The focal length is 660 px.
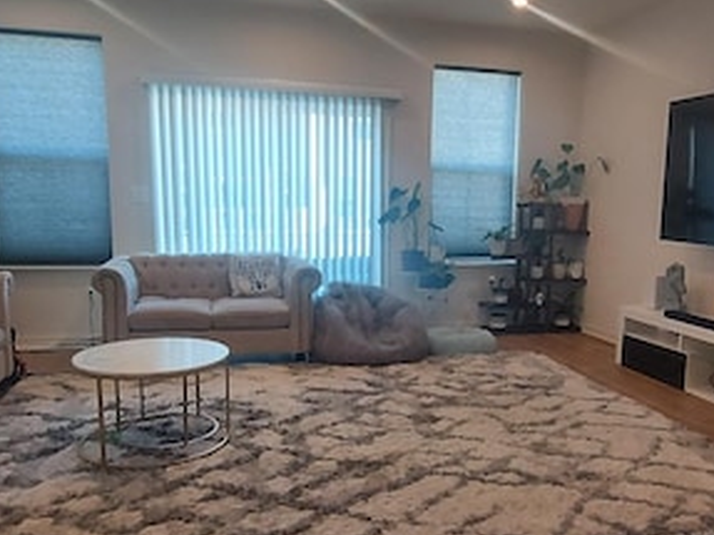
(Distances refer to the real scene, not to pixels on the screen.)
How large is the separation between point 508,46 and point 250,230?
2801 mm

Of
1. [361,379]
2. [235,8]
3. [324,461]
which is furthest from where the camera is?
[235,8]

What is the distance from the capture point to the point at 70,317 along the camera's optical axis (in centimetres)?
535

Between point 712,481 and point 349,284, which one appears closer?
point 712,481

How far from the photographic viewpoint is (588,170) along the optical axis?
591 cm

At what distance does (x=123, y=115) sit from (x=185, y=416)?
2996 mm

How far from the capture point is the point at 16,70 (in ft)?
16.9

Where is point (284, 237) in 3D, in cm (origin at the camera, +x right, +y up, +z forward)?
(-59, 24, 562)

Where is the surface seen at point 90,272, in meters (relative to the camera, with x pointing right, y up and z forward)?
(-2.07, -0.05, 5.37)

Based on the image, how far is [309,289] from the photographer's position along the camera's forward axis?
463cm

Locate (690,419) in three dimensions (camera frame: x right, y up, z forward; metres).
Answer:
(1.87, -0.85, 3.50)

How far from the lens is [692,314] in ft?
14.3

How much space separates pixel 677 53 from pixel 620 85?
2.30ft

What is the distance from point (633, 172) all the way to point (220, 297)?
11.3ft

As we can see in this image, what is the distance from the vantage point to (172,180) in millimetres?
5413

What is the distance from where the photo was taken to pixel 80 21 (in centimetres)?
517

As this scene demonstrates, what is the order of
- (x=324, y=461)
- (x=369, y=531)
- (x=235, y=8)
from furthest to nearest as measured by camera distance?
(x=235, y=8) → (x=324, y=461) → (x=369, y=531)

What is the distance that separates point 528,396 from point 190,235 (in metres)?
3.06

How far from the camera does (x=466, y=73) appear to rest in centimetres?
588

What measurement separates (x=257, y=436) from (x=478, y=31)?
416 cm

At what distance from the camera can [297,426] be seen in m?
3.39

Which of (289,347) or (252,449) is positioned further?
(289,347)

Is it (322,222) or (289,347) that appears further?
(322,222)
